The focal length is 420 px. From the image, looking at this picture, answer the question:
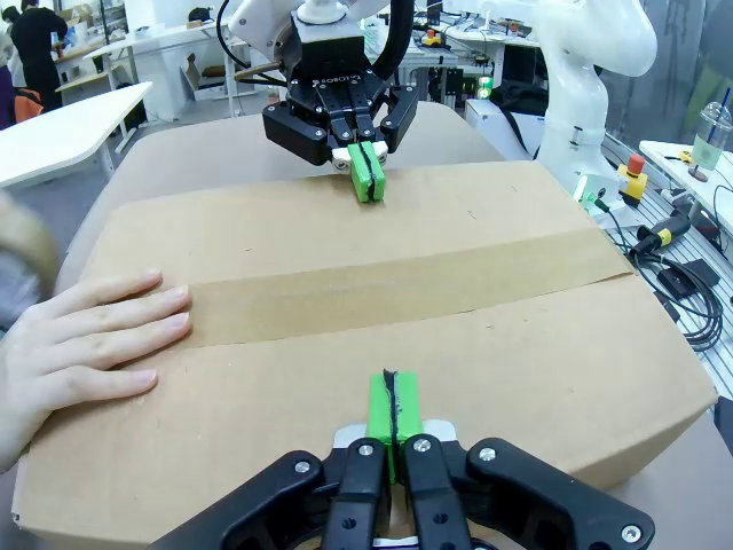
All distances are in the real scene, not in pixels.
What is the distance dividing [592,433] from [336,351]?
0.121m

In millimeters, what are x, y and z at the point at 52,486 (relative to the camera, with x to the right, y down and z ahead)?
(-127, 84, 118)

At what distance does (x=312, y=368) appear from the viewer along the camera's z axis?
0.595ft

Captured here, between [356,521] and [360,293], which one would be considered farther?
[360,293]

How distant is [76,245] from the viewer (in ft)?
1.395

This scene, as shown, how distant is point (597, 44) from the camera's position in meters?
0.492

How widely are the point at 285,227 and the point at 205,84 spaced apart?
421.1 centimetres

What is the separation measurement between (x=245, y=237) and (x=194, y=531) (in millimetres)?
200

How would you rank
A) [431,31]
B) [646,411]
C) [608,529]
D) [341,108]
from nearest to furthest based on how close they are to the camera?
1. [608,529]
2. [646,411]
3. [341,108]
4. [431,31]

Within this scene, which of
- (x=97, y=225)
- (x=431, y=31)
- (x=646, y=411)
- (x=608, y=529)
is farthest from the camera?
(x=431, y=31)

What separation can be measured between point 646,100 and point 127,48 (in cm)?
422.7

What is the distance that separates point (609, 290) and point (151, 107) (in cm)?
393.2

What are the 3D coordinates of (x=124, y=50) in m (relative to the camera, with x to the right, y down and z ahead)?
(-2.063, -1.963, 2.757)

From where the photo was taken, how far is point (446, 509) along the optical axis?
80 mm

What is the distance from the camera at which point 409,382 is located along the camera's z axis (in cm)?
13.3

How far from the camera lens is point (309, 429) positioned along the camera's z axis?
0.481 feet

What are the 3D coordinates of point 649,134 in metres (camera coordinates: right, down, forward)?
(2.317, -1.172, 2.649)

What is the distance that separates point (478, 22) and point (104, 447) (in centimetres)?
235.5

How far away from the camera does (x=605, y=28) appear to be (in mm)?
464

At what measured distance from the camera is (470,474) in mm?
96

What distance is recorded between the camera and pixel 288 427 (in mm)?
147

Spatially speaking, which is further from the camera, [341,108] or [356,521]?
[341,108]

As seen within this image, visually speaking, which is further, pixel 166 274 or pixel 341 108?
pixel 341 108
